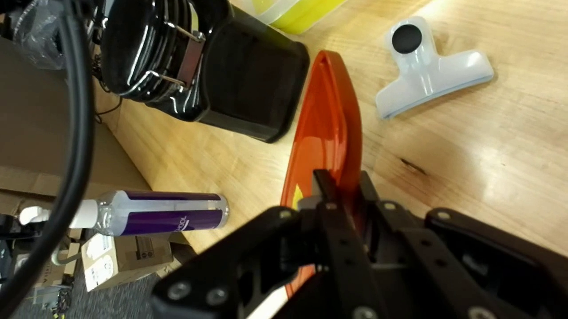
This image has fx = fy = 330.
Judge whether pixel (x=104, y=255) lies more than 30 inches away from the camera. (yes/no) Yes
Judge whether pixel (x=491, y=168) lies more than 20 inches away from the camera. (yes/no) No
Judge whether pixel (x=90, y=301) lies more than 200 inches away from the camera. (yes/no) No
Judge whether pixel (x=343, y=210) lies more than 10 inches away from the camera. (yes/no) No
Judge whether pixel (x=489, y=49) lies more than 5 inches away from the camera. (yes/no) Yes
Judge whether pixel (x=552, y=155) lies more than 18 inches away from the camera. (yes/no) No
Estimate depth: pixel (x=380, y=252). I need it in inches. 5.0 inches
